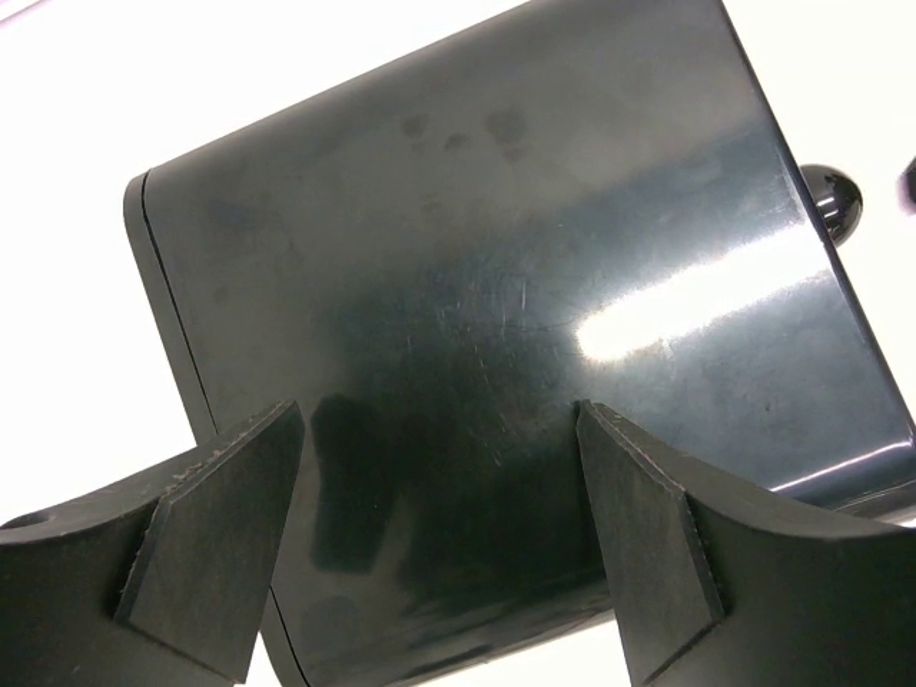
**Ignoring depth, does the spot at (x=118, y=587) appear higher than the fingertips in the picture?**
No.

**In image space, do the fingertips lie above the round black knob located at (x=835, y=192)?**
No.

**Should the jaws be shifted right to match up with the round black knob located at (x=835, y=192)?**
Yes

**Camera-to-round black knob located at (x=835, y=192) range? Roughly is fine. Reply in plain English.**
It's about 7 inches away.

